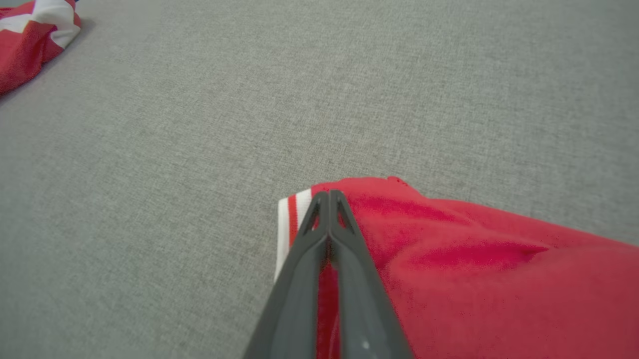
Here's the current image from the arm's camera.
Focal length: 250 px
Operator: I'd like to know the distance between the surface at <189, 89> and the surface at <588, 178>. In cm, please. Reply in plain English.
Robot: The surface at <189, 89> and the surface at <588, 178> sit about 24.8 centimetres from each other.
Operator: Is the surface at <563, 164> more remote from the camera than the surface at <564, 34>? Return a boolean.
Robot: False
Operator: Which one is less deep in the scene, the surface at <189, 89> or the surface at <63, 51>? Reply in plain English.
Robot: In this photo, of the surface at <189, 89> and the surface at <63, 51>, the one closer to the camera is the surface at <189, 89>.
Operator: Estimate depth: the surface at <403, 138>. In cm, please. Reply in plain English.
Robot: The surface at <403, 138> lies at roughly 13.6 centimetres from the camera.
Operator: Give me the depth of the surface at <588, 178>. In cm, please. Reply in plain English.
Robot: The estimated depth of the surface at <588, 178> from the camera is 11.2 centimetres.
